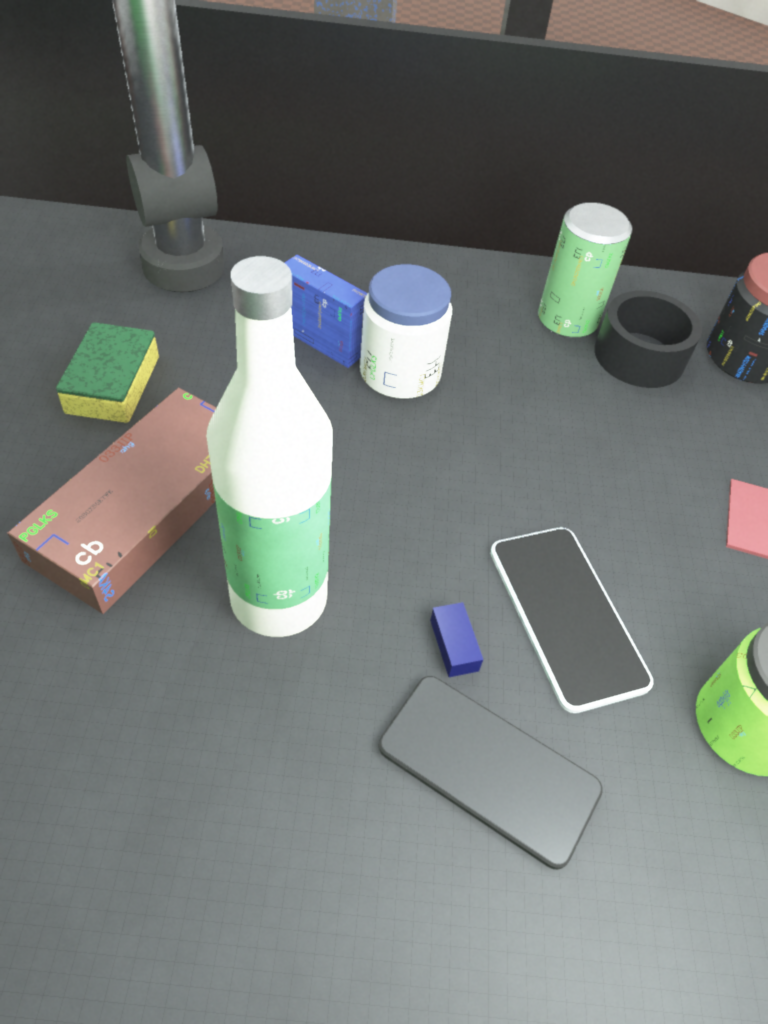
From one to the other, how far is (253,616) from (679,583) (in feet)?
1.156

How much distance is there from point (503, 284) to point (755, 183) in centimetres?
44.6

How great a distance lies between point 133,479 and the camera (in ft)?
2.135

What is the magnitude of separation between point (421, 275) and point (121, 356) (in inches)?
11.25

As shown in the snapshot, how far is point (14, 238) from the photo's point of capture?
896 millimetres

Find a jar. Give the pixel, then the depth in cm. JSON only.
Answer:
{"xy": [405, 330], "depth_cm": 71.7}

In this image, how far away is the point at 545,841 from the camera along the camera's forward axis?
20.94 inches

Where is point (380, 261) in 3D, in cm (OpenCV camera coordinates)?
(-0.4, -28.4, 91.9)

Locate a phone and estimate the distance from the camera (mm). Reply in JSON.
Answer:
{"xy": [570, 620], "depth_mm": 637}

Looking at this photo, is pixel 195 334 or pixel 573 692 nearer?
pixel 573 692

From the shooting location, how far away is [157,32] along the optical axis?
0.682m

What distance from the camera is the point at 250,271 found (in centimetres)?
40.5

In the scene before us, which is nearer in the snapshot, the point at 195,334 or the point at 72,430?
the point at 72,430

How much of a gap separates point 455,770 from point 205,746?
0.174 m

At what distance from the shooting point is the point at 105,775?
545 mm

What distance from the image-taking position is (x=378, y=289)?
72.2cm

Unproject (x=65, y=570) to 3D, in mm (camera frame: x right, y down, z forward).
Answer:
(-234, 43, 596)

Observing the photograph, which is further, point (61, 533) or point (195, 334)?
point (195, 334)

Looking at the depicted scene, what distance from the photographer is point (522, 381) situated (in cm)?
81.4
